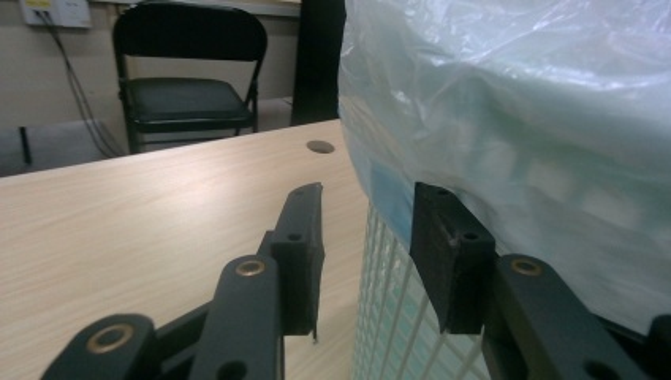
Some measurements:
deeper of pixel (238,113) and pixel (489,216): Pixel (238,113).
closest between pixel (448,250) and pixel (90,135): Pixel (448,250).
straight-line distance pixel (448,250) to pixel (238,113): 1195 mm.
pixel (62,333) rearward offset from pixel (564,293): 195 mm.
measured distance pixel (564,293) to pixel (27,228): 435 mm.
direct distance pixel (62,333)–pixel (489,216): 313 mm.
